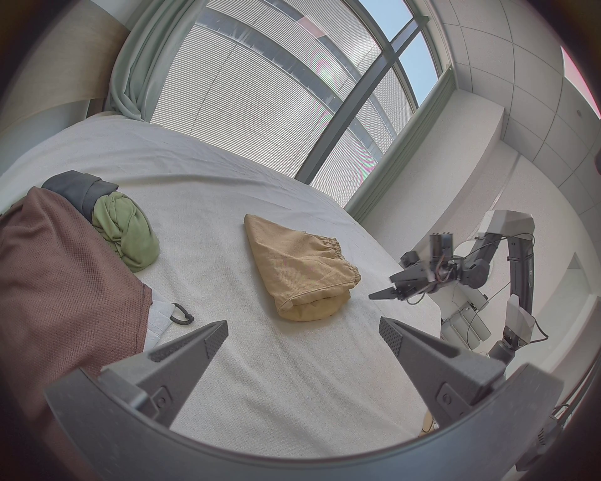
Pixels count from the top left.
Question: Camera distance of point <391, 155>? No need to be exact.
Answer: Around 5 feet

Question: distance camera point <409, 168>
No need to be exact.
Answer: Around 6 feet

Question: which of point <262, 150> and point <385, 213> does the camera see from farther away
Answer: Point <385, 213>

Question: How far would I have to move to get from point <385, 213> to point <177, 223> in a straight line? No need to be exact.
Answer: Around 7 feet

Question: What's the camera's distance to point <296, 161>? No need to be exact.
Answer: Around 5 feet

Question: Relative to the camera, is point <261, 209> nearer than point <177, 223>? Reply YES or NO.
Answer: NO

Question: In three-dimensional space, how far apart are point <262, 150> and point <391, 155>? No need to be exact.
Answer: Around 5 feet

